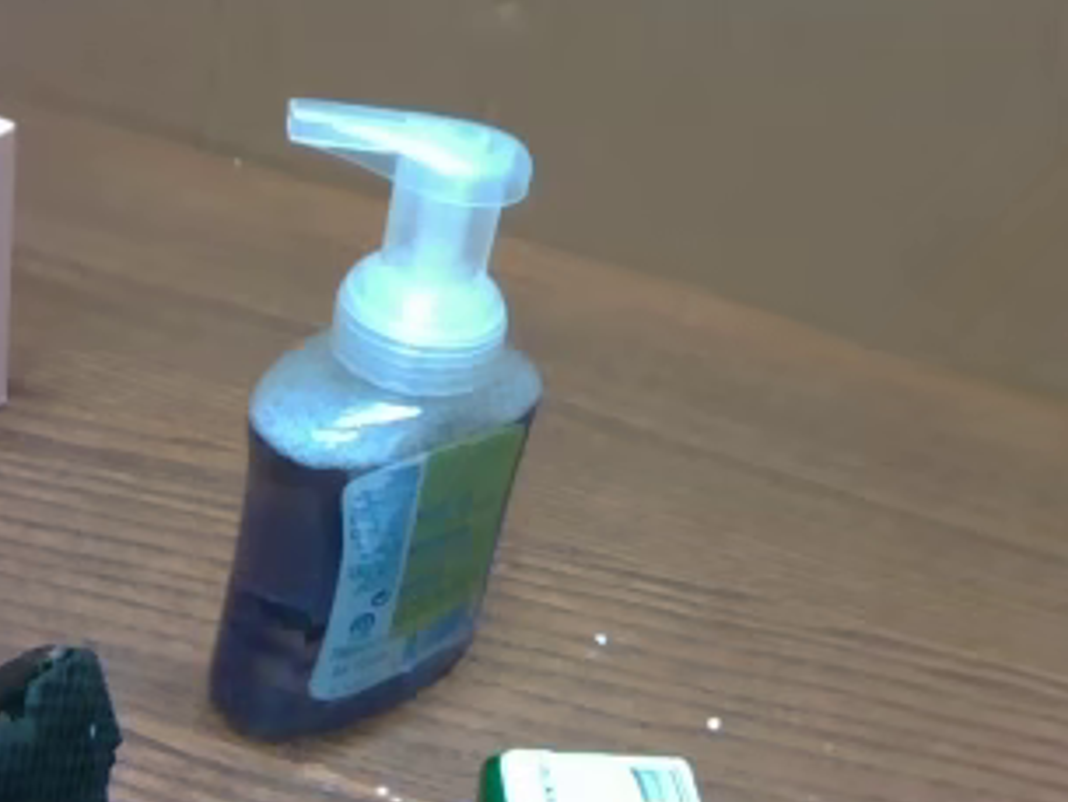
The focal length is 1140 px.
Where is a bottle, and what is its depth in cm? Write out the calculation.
Location: (397, 401)
Opposite edges: (250, 412), (521, 450)
Span in the image = sqrt((521 - 250)^2 + (450 - 412)^2) = 274 px
Real span: about 7.0 cm
Distance = focal length * real span / span in the image = 1140 * 7.0 / 274 = 29.1 cm
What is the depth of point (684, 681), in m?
0.365
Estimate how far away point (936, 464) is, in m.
0.538
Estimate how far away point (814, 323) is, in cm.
64.0
